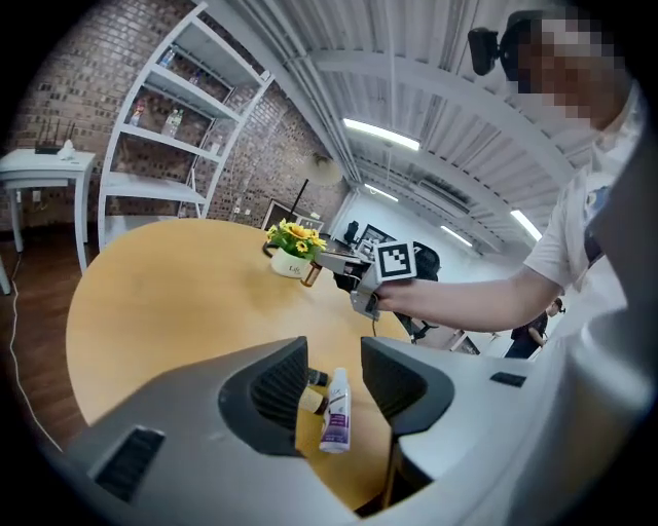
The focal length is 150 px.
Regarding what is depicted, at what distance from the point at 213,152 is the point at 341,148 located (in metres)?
3.074

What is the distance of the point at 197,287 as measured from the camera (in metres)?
0.271

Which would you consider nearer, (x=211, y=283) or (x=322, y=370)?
(x=322, y=370)

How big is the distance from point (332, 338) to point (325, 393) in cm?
14.8

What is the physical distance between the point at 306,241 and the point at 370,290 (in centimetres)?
28.2

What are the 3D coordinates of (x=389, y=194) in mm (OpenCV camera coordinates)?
(1920, -2184, 4859)

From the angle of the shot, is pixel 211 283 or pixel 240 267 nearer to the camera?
pixel 211 283

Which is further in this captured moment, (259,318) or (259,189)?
(259,189)

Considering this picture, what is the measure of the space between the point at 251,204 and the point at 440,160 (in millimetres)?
3580

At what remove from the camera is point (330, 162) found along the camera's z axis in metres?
0.519

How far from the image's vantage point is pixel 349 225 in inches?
217.59

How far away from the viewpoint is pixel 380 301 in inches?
11.44

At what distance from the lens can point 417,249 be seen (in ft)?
3.751

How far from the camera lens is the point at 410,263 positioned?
245 millimetres

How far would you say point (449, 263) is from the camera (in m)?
4.690

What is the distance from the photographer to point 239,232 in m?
0.630

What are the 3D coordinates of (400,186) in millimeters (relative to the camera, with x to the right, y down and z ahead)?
(2040, -2183, 4190)
